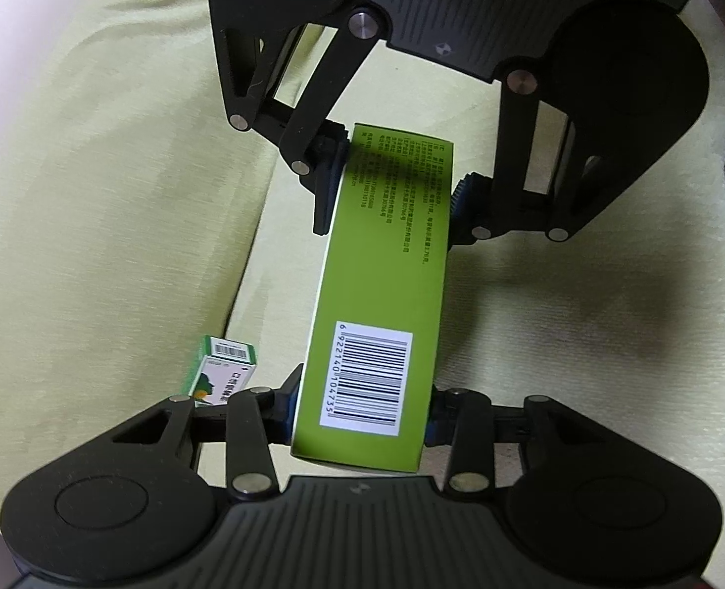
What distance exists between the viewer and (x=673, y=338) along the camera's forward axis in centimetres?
7.2

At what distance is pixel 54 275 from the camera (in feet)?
1.006

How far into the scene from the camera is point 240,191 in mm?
425

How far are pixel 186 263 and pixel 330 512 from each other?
39.7 cm

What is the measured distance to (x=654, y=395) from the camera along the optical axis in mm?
73

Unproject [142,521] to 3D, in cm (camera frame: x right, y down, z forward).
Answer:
(-3.6, 3.8, 4.5)

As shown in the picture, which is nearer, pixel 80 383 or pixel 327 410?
pixel 327 410

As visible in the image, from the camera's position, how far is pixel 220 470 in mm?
279

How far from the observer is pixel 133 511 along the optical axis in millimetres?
46

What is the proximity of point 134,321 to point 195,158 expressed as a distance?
207mm

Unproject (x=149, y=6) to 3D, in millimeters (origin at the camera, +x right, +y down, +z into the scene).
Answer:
(-320, -428, 353)

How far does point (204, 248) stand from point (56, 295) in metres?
0.192

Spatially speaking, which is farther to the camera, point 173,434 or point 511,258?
point 511,258

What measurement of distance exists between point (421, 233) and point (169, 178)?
385 millimetres

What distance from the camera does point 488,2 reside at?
0.142 feet

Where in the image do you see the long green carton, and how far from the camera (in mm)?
[380, 282], 103 mm

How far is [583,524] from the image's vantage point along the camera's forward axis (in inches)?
1.70

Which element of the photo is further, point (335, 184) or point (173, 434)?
point (335, 184)
